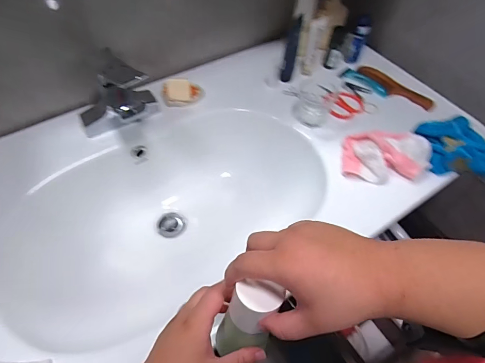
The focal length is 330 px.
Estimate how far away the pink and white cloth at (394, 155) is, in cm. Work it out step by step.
Edges: (341, 155), (430, 159)
True size parallel to the image plane ≈ 15.9 cm
Size in pixels = √((430 - 341)² + (159 - 155)²) = 89 px
Distance = focal length · true size / size in pixels = 330 · 15.9 / 89 = 59.0 cm
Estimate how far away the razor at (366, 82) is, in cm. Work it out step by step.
Edges: (340, 74), (387, 94)
True size parallel to the image plane ≈ 11.4 cm
Size in pixels = √((387 - 340)² + (94 - 74)²) = 51 px
Distance = focal length · true size / size in pixels = 330 · 11.4 / 51 = 73.8 cm
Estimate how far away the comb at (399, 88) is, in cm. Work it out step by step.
Edges: (357, 68), (431, 109)
True size parallel to the image plane ≈ 18.4 cm
Size in pixels = √((431 - 357)² + (109 - 68)²) = 85 px
Distance = focal length · true size / size in pixels = 330 · 18.4 / 85 = 71.4 cm
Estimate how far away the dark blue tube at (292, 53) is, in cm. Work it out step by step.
Edges: (298, 17), (285, 82)
True size parallel to the image plane ≈ 13.9 cm
Size in pixels = √((298 - 285)² + (82 - 17)²) = 66 px
Distance = focal length · true size / size in pixels = 330 · 13.9 / 66 = 69.5 cm
